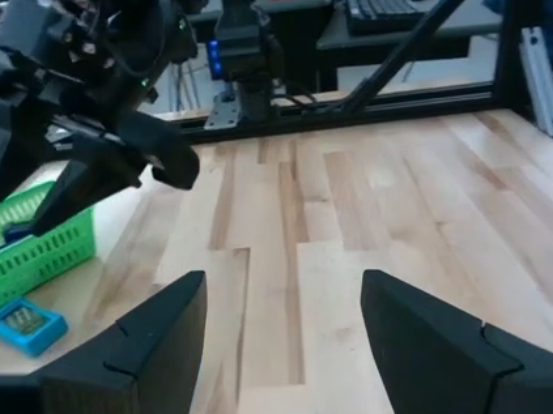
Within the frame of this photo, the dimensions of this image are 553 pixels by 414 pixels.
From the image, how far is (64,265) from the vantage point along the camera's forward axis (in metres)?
0.394

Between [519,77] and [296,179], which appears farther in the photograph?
[519,77]

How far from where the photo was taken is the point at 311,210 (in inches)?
17.51

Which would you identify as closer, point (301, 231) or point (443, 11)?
point (301, 231)

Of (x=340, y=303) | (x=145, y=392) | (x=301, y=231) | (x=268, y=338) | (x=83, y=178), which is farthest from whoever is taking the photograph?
(x=301, y=231)

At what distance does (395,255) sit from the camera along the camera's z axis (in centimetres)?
36.9

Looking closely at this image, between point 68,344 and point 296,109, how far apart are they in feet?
1.517

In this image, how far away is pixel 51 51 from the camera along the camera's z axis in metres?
0.244

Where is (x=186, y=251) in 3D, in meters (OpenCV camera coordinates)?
(-0.088, 0.043, 0.406)

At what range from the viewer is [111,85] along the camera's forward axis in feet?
0.895

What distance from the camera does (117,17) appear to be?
28.6cm

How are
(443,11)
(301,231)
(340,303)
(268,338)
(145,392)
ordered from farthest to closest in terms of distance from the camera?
1. (443,11)
2. (301,231)
3. (340,303)
4. (268,338)
5. (145,392)

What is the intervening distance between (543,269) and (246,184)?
1.007 ft

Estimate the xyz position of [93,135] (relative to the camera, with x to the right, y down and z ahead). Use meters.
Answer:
(-0.120, -0.047, 0.269)

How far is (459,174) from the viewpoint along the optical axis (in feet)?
1.561

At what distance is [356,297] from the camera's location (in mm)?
330

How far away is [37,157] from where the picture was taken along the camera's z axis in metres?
0.311

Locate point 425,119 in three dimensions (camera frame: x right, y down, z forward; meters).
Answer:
(0.209, -0.124, 0.614)

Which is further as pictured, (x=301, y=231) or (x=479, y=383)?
(x=301, y=231)

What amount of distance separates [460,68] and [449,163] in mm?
436

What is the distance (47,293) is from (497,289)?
1.237ft

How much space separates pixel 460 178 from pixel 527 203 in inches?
2.79

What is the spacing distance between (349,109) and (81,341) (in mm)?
469
